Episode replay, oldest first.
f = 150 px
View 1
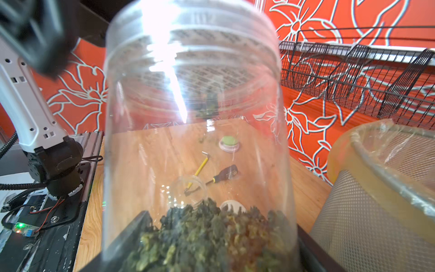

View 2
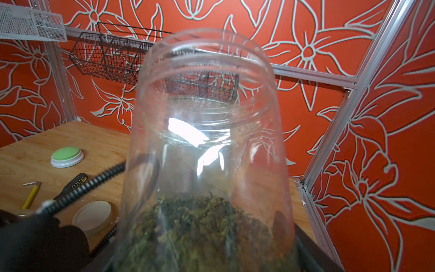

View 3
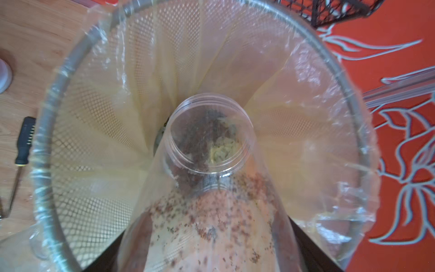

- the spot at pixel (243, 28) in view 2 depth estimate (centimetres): 50.7
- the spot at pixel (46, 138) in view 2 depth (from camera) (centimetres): 63.7
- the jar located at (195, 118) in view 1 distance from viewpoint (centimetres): 13.4
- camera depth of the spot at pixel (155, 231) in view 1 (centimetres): 7.6
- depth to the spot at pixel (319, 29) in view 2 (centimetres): 46.6
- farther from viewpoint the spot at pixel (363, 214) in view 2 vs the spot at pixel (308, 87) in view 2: spot at pixel (308, 87) in view 2
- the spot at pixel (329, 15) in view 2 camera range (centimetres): 44.9
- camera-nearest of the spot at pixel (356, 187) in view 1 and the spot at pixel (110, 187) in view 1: spot at pixel (110, 187) in view 1
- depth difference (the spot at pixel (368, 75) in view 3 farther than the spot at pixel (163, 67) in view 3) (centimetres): 20.6
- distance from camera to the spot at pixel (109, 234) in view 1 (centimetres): 7.4
